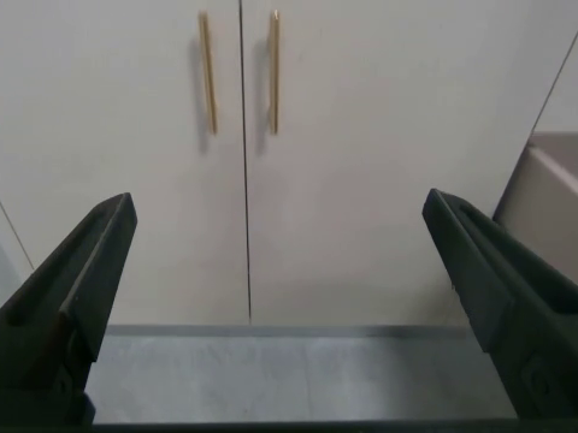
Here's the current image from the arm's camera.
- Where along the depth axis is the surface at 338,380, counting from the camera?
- 83.7 cm
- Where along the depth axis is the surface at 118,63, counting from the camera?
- 47.1 cm
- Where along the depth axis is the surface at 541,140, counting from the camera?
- 58.6 cm
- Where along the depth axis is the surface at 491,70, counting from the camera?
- 51.4 cm
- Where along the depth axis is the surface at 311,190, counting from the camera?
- 61.0 cm
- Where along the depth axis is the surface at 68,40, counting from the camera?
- 45.0 cm
